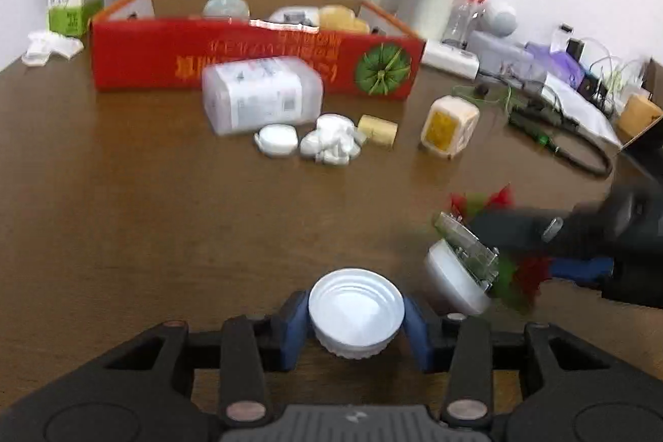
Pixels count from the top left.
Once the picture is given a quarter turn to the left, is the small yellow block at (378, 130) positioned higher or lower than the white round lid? higher
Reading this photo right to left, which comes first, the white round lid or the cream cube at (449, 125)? the cream cube
